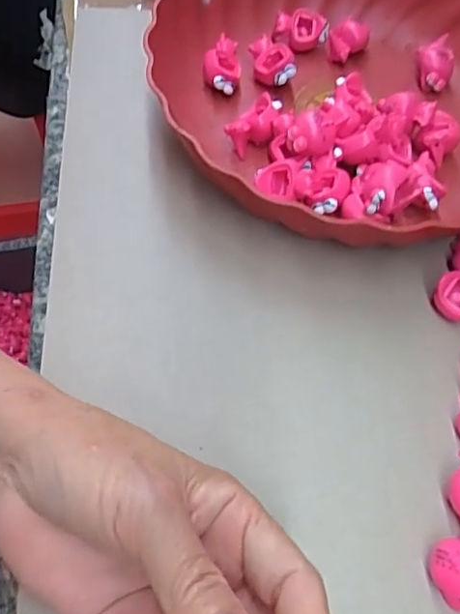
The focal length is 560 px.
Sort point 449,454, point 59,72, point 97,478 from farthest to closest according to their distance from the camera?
point 59,72 → point 449,454 → point 97,478

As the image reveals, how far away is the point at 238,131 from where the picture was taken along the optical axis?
32.9 cm

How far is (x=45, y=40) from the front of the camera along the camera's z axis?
0.390 metres

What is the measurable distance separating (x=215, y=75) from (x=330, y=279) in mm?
152

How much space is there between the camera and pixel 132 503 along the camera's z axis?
0.172 m

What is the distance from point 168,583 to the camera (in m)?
0.162

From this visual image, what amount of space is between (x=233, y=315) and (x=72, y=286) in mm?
86

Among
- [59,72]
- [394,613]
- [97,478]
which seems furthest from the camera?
[59,72]

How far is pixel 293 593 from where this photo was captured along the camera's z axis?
171mm

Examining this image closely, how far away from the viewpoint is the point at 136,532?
16.8 cm

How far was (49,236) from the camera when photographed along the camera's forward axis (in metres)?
0.307

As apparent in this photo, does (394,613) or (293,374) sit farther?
(293,374)

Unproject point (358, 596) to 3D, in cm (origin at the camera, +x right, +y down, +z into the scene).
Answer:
(5.4, 12.2, 23.2)

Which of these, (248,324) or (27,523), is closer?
(27,523)

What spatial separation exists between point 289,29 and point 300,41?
0.034 ft

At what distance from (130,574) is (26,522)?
0.137 ft

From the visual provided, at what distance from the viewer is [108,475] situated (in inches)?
7.05

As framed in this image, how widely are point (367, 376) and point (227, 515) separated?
11.5cm

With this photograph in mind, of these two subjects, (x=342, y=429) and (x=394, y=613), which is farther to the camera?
(x=342, y=429)

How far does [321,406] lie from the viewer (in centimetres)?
26.7

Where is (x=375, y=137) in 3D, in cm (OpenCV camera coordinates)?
(8.3, -9.7, 32.1)

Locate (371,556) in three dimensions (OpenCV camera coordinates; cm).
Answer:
(6.1, 10.8, 23.8)
